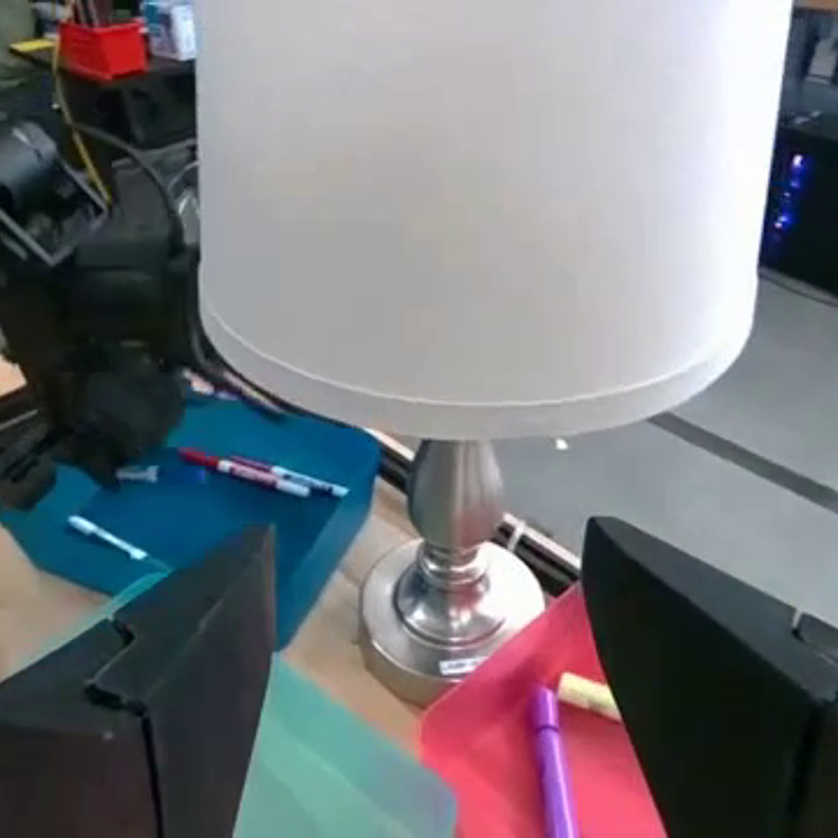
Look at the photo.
Q: Which way must the camera pan, right or left, for the yellow plastic marker at 583,694 to leave the frame without ever passing the middle?
Options: left | right
A: left
Q: Does moving the yellow plastic marker at 583,694 to the image centre require increasing its x-coordinate?
Options: no | yes
A: no
